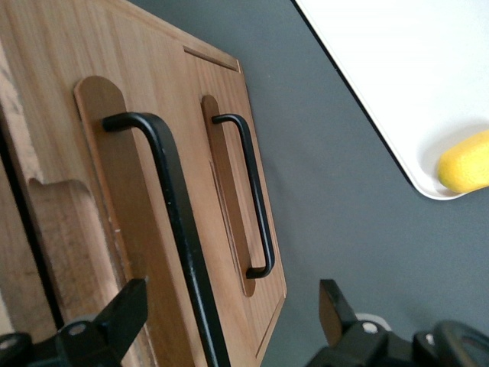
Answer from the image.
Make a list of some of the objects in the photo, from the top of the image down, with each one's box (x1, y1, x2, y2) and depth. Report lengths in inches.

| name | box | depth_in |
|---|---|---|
| wooden cabinet | [0, 0, 286, 367] | 5.4 |
| white tray | [296, 0, 489, 200] | 12.8 |
| yellow lemon | [438, 130, 489, 193] | 11.6 |

